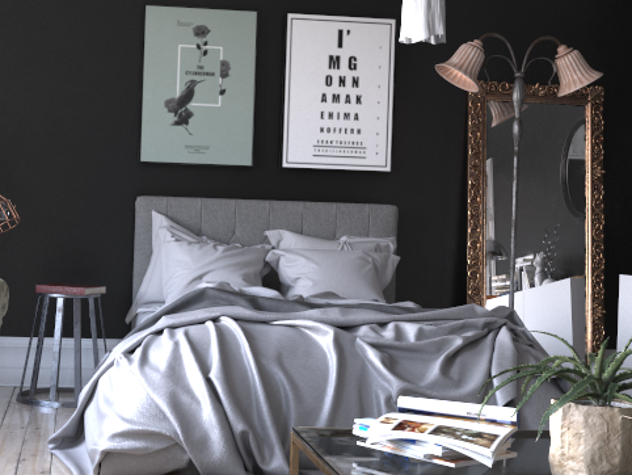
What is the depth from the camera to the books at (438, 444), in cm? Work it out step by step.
Opposite edges: (352, 434), (503, 451)
Physical size parallel to the image plane ≈ 39.3 cm
Size in pixels = √((503 − 352)² + (451 − 434)²) = 152 px
Focal length ≈ 1160 px
Distance from the camera = focal length × physical size / size in pixels = 1160 × 39.3 / 152 = 299.9 cm
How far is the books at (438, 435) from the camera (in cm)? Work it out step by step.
Opposite edges: (368, 426), (505, 441)
Physical size parallel to the image plane ≈ 35.9 cm
Size in pixels = √((505 − 368)² + (441 − 426)²) = 138 px
Distance from the camera = focal length × physical size / size in pixels = 1160 × 35.9 / 138 = 301.8 cm
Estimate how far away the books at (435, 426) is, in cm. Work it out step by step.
Opposite edges: (354, 421), (507, 439)
Physical size parallel to the image plane ≈ 39.2 cm
Size in pixels = √((507 − 354)² + (439 − 421)²) = 154 px
Distance from the camera = focal length × physical size / size in pixels = 1160 × 39.2 / 154 = 295.3 cm
